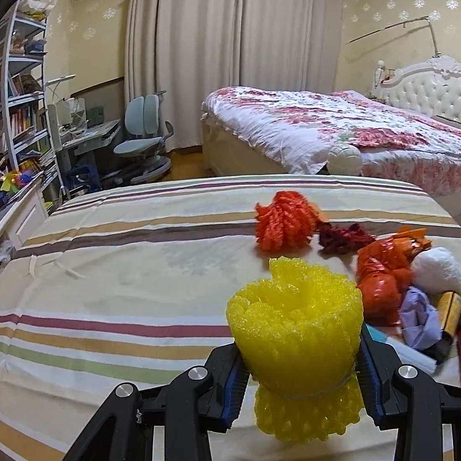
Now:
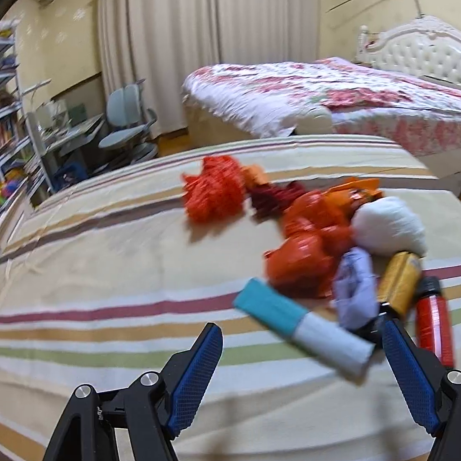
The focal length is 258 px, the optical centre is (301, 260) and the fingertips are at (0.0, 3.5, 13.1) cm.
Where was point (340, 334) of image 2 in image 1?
[415, 353]
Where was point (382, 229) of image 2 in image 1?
[437, 273]
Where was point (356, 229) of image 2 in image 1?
[414, 272]
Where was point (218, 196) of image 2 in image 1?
[294, 231]
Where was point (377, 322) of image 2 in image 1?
[439, 344]
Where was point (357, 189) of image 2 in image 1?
[413, 238]
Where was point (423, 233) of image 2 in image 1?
out of view
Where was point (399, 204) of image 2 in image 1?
[448, 254]
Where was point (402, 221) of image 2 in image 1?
[451, 268]
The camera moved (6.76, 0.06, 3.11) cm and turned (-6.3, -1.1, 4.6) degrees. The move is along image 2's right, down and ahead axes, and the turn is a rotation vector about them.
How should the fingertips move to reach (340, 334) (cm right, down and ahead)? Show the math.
Same point in image 1: (415, 353)
Lens distortion: too large to triangulate
Depth ≈ 13.8 cm
Right of the camera = (x − centre x) × depth / focal length = (340 − 301) × 13.8 / 258 = 2.1 cm
Down from the camera = (y − centre y) × depth / focal length = (334 − 260) × 13.8 / 258 = 4.0 cm
Offset = (right, down, depth) − fingertips = (2.1, 4.0, 13.8) − (0.0, 3.5, 13.1) = (2.1, 0.5, 0.7) cm
Is that point where the fingertips would close? maybe
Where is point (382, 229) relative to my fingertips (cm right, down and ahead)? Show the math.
Same point in image 1: (437, 273)
Lens distortion: too large to triangulate
Depth ≈ 17.3 cm
Right of the camera ≈ 5.7 cm
Down from the camera ≈ -2.2 cm
Offset = (right, down, depth) − fingertips = (5.7, -2.2, 17.3) − (0.0, 3.5, 13.1) = (5.7, -5.7, 4.2) cm
Is that point where the fingertips would close? no
